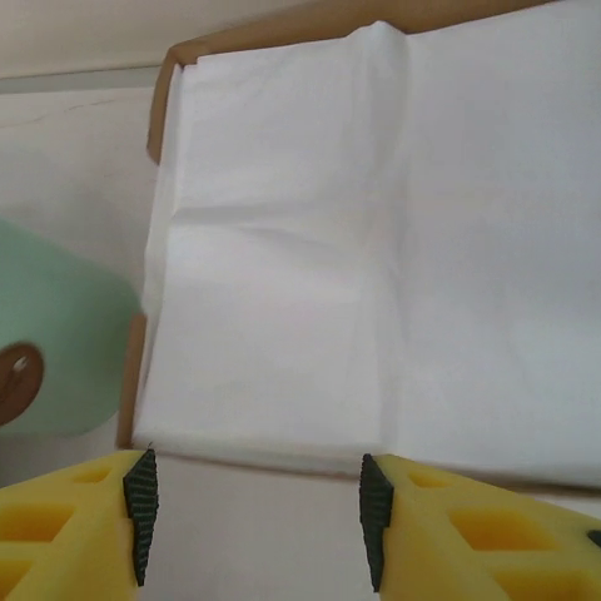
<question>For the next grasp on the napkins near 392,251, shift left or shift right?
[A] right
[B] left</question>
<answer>A</answer>
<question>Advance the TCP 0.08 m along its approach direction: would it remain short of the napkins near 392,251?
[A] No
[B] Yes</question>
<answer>B</answer>
